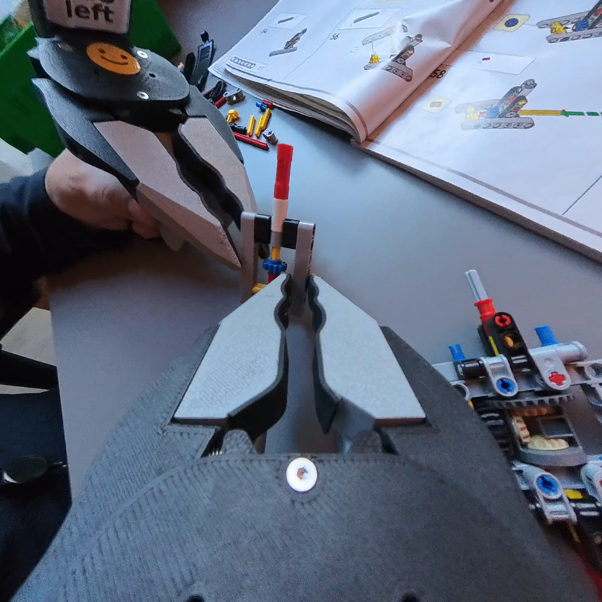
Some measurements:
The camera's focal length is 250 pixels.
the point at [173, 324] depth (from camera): 20.5 centimetres
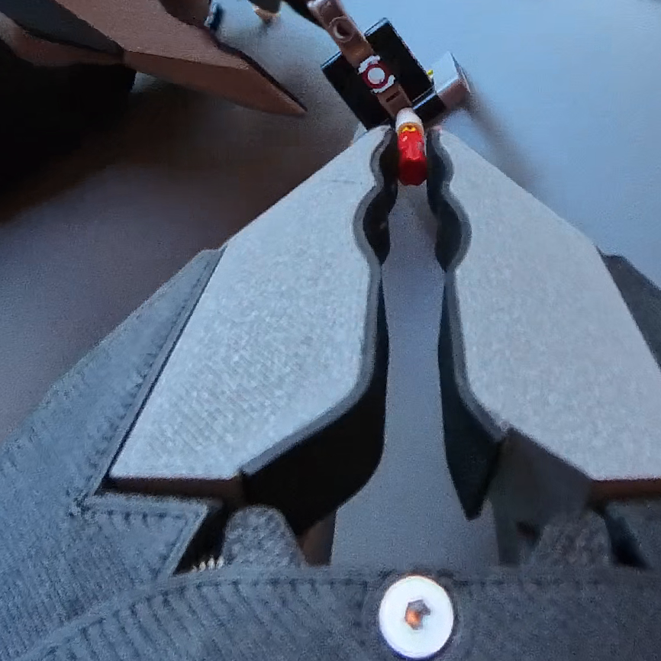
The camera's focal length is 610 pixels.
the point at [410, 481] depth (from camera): 17.2 centimetres
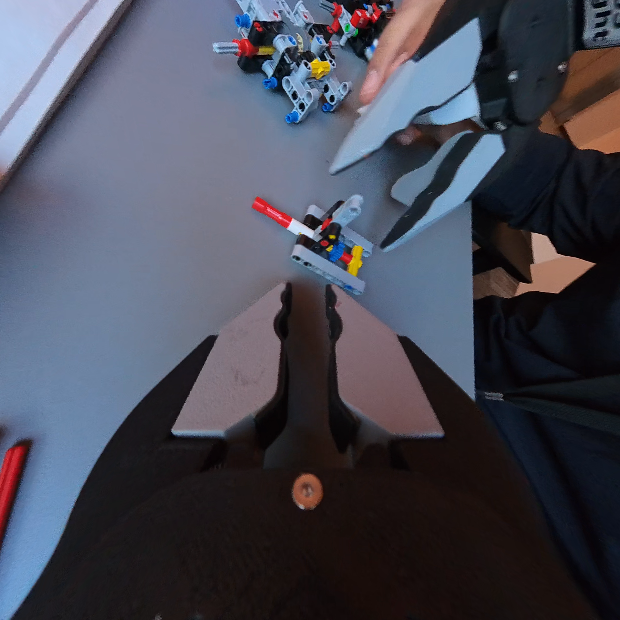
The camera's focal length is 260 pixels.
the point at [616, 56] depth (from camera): 344.8 centimetres
